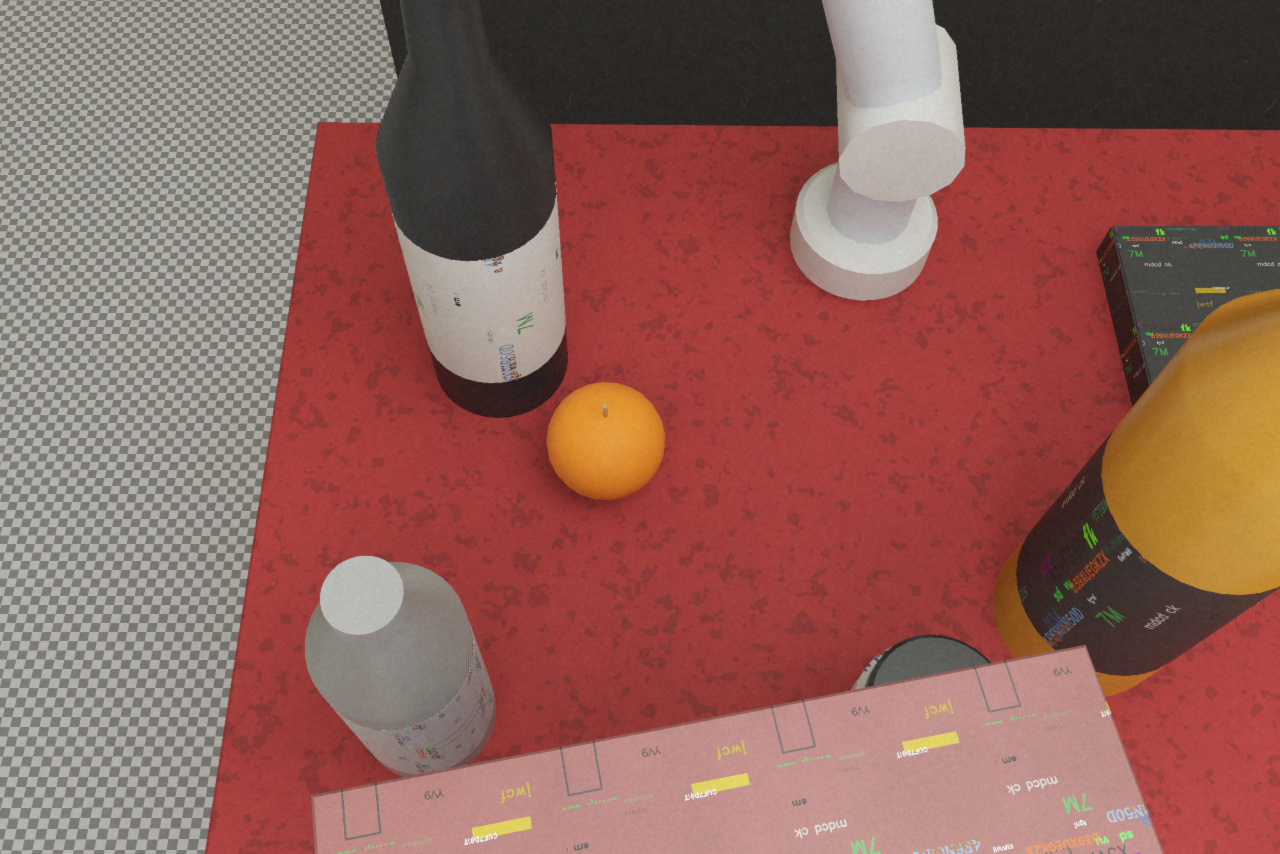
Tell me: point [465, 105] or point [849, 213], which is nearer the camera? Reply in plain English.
Should be point [465, 105].
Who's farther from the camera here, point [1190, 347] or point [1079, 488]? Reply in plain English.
That's point [1079, 488].
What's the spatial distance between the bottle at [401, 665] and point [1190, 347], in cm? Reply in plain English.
Just about 30.8 cm.
